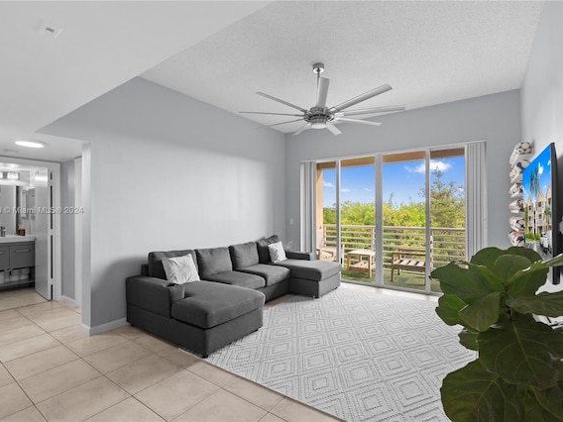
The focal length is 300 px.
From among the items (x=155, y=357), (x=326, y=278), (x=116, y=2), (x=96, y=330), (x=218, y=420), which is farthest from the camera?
(x=326, y=278)

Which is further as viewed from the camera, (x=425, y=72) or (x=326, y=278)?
(x=326, y=278)

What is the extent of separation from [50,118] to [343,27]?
9.11 ft

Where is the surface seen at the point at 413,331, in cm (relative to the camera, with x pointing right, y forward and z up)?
(155, 360, -142)

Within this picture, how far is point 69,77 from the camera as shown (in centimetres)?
180

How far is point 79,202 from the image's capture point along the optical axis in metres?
4.31

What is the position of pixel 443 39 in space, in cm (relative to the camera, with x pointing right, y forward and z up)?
(162, 309, 173)

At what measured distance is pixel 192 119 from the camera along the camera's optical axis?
4.63m

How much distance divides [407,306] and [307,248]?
2.52 meters

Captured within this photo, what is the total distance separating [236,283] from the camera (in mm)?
4000

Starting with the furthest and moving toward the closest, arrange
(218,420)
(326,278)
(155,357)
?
(326,278) → (155,357) → (218,420)

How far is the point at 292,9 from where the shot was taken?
2590 mm

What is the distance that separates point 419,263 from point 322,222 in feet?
6.73

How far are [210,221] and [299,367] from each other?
285 centimetres

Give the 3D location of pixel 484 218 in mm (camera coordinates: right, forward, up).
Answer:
(3103, 4731, -116)

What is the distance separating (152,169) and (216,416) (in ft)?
10.0

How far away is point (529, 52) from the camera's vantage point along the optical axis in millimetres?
3368

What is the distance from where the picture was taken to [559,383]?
0.85 metres

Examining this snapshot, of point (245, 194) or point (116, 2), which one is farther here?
point (245, 194)

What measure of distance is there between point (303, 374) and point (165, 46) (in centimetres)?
262

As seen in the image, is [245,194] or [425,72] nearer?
[425,72]

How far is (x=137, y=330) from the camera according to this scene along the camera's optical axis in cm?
353

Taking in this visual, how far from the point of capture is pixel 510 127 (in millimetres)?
4499
